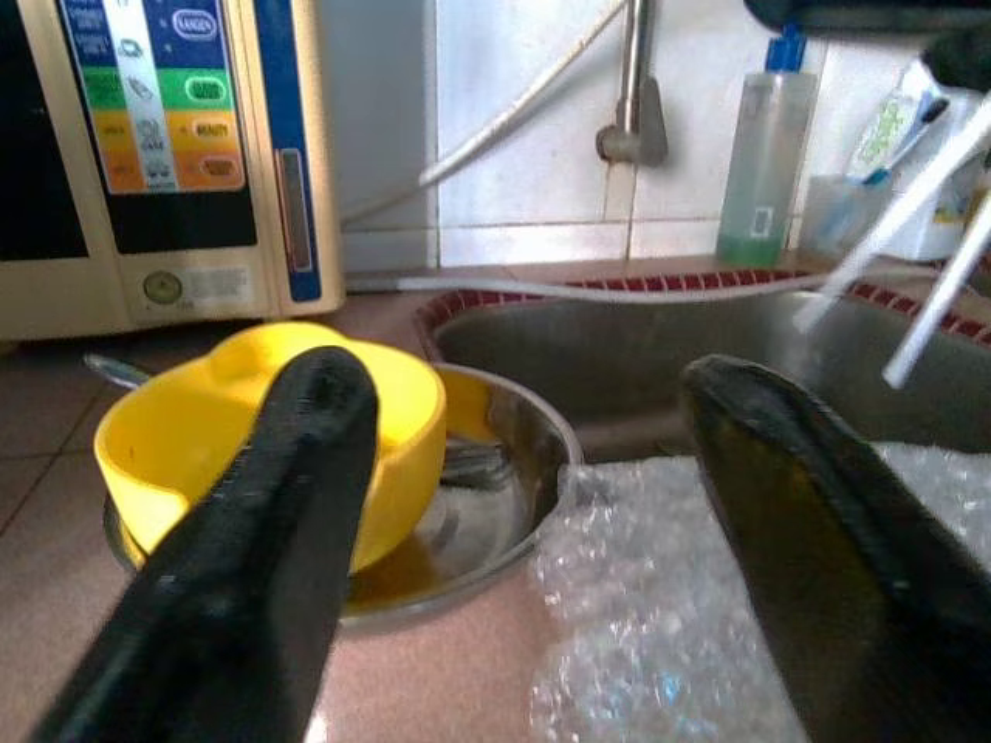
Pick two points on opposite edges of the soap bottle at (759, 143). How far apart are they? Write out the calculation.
True size ≈ 6.3 cm
Opposite edges: (735, 139), (803, 153)
Apparent size = √((803 - 735)² + (153 - 139)²) = 69 px
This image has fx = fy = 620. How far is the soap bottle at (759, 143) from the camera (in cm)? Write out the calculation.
Distance = focal length × true size / apparent size = 620 × 6.3 / 69 = 56.6 cm
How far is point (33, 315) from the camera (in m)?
0.33
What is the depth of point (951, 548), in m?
0.06
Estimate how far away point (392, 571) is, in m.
0.21
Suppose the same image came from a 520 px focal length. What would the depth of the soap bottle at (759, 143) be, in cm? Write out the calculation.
Distance = focal length × true size / apparent size = 520 × 6.3 / 69 = 47.5 cm
